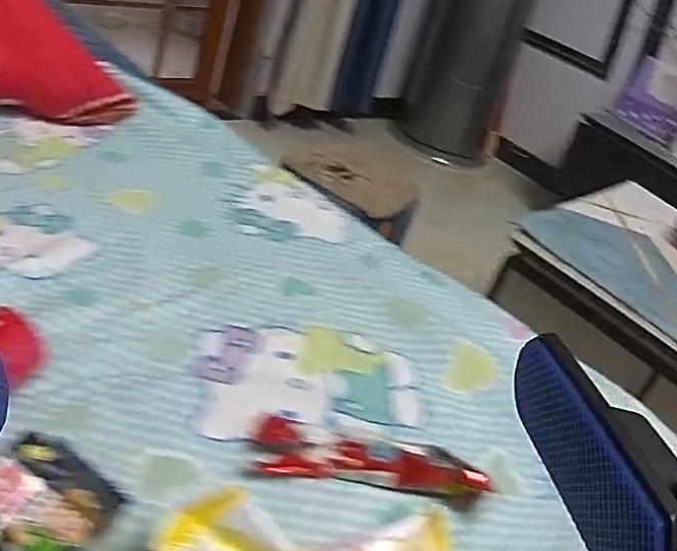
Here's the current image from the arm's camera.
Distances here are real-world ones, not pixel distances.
Prompt: How far apart, point to point, are the spot at pixel 155,345 and the spot at pixel 23,301?
Response: 7.1cm.

Prompt: How far apart, point to point, are the spot at pixel 85,197 and the spot at pixel 431,385?
Response: 24.8cm.

Prompt: How far apart, point to point, are the spot at pixel 235,237 and the spot at pixel 669,186?
Response: 178.4cm.

Prompt: Give me the range from the camera to the spot at pixel 155,345.
Response: 29.6cm.

Prompt: Looking at this photo, what's the depth of the spot at pixel 669,186?
Response: 177.2cm.

Prompt: In this picture, how far from the camera is the spot at pixel 85,197?
Response: 38.5cm.

